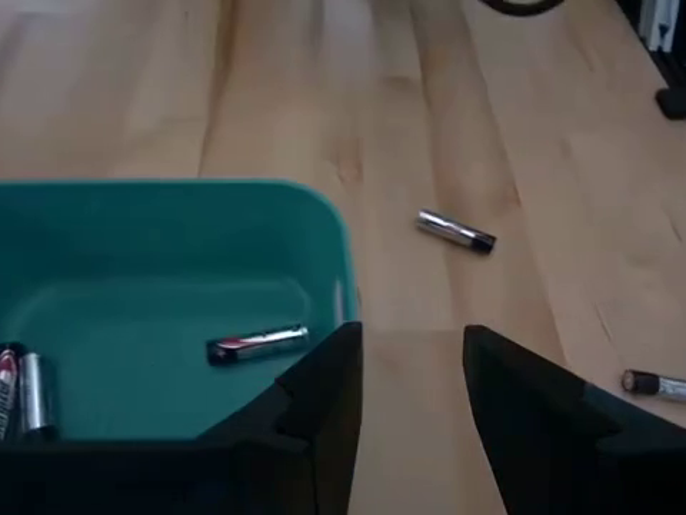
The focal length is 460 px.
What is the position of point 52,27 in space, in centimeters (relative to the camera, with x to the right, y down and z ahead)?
(-19.7, -15.5, 32.4)

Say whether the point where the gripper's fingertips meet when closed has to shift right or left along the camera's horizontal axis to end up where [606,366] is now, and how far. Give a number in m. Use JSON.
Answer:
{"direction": "right", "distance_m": 0.111}

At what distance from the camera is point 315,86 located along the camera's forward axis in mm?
311

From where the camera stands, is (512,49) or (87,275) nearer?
(87,275)

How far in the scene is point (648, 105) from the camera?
1.074 ft

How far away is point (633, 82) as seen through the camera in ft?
1.119

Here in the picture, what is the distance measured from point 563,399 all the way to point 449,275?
0.574 ft

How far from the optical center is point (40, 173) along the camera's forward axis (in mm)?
257

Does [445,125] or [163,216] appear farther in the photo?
[445,125]

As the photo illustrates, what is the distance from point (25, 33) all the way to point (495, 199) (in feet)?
1.066

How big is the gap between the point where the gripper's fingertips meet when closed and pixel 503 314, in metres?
0.136

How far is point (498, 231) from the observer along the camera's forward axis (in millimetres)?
256

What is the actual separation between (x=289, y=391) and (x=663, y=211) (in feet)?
0.955

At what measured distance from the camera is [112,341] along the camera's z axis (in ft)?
0.677

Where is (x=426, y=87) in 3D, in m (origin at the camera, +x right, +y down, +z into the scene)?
(0.058, -0.117, 0.318)

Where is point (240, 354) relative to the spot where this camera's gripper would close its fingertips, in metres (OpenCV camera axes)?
(-0.060, 0.021, 0.093)

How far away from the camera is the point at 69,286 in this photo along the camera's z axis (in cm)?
21.4

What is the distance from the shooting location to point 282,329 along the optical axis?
208mm

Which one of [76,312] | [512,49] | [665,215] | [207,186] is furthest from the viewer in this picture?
[512,49]

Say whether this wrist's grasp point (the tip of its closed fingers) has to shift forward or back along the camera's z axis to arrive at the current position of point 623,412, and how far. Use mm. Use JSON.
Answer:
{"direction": "back", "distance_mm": 47}

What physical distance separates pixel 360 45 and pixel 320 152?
113 mm

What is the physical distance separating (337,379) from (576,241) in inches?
8.92

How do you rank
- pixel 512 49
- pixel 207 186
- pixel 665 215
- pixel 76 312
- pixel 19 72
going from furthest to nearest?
1. pixel 512 49
2. pixel 19 72
3. pixel 665 215
4. pixel 76 312
5. pixel 207 186

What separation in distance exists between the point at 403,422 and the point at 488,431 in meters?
0.115

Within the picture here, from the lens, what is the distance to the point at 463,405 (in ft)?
0.664

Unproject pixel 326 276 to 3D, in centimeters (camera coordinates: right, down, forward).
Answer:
(-0.7, 0.8, 19.7)

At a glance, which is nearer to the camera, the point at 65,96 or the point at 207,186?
the point at 207,186
